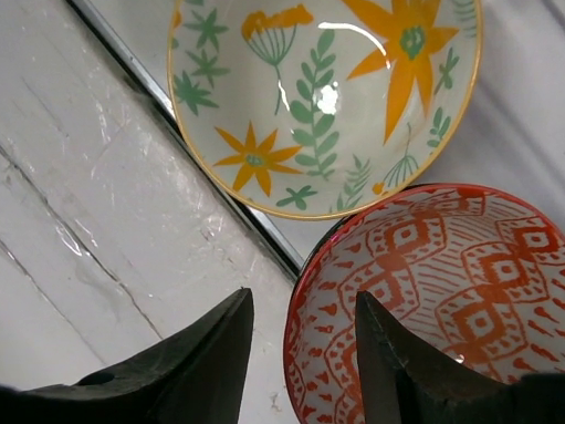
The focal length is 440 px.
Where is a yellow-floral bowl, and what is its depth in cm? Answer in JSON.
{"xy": [322, 93], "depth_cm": 20.7}
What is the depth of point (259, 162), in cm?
19.2
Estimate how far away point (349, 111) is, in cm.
20.5
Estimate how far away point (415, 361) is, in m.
0.085
